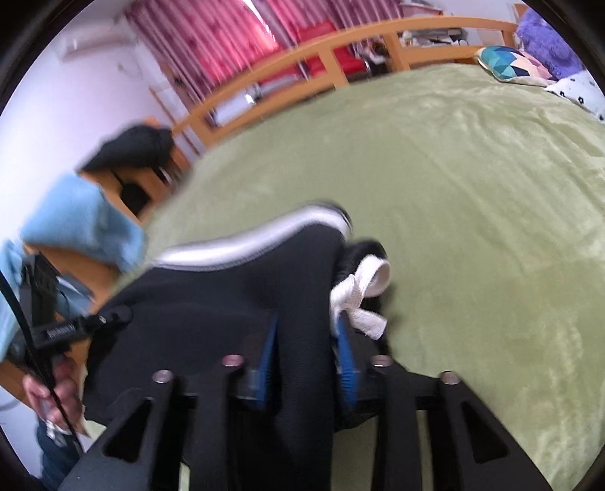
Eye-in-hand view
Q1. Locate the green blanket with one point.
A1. (473, 189)

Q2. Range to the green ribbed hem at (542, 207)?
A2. I don't see any green ribbed hem in this image.

